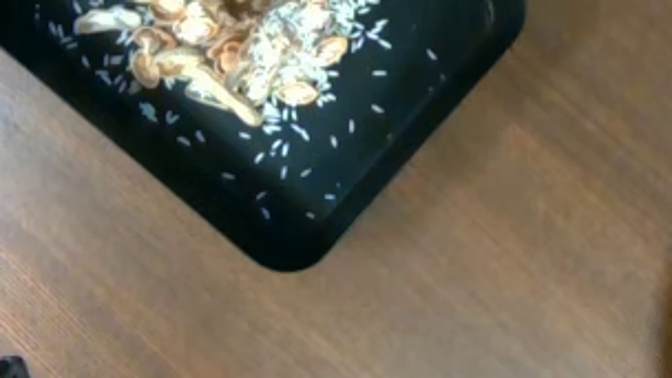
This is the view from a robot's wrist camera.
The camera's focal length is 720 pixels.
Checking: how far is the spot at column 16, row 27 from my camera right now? 38.7 centimeters
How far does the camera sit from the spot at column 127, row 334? 41.5 centimeters
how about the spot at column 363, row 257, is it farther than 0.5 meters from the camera nope
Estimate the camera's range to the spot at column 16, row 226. 41.0 centimeters
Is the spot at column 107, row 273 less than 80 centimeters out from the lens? yep
